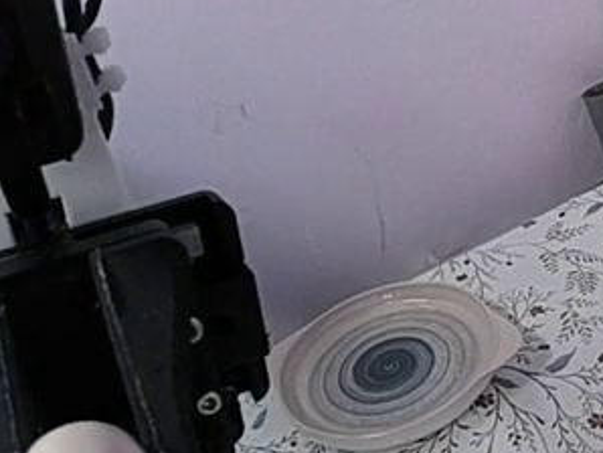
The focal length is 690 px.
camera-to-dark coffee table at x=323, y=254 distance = no dark coffee table visible
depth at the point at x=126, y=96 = 61.3 centimetres
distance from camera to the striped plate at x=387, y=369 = 55.0 centimetres
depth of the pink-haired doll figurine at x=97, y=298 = not in this picture
